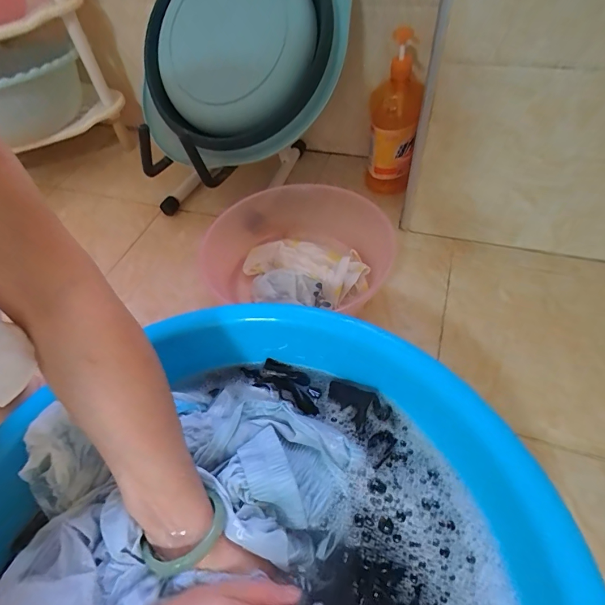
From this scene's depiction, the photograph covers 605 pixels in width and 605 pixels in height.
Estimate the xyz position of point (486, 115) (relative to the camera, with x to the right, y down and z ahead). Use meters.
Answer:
(0.255, -0.259, 0.516)

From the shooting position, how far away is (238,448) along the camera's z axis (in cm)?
35.7

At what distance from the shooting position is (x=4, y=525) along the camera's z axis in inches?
13.13

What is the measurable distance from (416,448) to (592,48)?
473 mm

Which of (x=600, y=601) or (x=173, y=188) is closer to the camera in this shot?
(x=600, y=601)

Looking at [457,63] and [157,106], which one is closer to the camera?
[457,63]

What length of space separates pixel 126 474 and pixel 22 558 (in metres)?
0.14

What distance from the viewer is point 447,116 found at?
52.3 cm

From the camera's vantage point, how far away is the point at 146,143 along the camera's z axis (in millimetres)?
609

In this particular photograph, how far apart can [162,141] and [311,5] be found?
13.14 inches

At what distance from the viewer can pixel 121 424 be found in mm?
276

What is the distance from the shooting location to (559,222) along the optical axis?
23.92 inches

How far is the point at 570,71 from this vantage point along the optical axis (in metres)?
0.47

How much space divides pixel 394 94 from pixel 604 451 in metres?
0.62

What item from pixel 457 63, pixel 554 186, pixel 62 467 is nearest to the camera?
pixel 62 467

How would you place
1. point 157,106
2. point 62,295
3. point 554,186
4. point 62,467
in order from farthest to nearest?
point 157,106
point 554,186
point 62,467
point 62,295

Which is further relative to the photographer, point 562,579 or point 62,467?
point 62,467

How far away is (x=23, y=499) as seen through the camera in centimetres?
34.6

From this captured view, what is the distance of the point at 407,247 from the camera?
677 millimetres

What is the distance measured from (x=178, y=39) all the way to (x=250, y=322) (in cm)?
55.2

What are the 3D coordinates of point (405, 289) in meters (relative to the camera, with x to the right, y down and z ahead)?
(0.171, -0.022, 0.618)

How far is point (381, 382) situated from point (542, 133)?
1.379 ft

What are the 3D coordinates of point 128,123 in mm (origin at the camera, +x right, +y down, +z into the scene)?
(-440, -455, 947)
